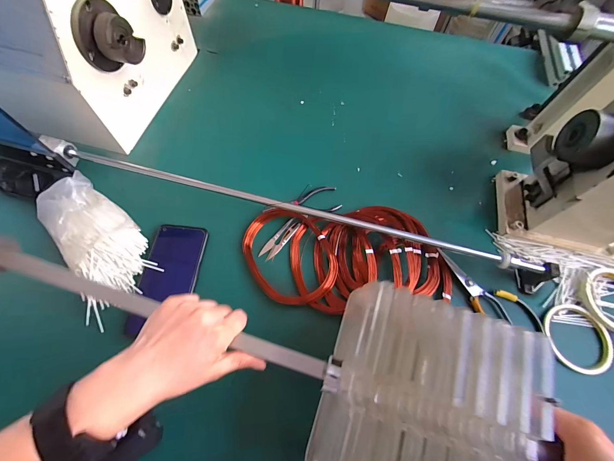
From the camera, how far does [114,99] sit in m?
0.45

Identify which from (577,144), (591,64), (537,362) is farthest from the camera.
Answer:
(591,64)

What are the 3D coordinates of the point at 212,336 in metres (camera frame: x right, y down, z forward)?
(-0.085, 0.095, 0.248)

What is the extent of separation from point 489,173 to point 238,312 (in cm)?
50.5

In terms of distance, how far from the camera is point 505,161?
526 millimetres

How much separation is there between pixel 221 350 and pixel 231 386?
0.22m

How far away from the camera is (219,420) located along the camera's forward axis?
410mm

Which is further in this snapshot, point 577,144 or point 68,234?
point 68,234

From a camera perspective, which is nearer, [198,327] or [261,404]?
[198,327]

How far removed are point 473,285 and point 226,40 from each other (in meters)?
0.74

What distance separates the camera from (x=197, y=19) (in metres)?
0.68

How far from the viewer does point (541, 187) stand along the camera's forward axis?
42.1 centimetres

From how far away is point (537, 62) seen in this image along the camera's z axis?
2.275ft

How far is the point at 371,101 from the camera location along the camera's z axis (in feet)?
1.95

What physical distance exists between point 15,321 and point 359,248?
49.6cm

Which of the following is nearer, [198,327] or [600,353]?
[198,327]

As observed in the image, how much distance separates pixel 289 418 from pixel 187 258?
0.922ft

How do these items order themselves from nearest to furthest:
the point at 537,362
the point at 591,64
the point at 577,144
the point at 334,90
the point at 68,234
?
1. the point at 537,362
2. the point at 577,144
3. the point at 68,234
4. the point at 591,64
5. the point at 334,90

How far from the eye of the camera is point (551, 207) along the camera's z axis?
415 mm

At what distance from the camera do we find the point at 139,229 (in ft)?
1.39

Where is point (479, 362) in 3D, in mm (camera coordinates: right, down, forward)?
(161, 124, 265)

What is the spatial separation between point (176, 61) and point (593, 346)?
866 millimetres

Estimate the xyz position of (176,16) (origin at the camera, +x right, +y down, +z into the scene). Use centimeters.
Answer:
(-24.9, -40.8, 53.2)
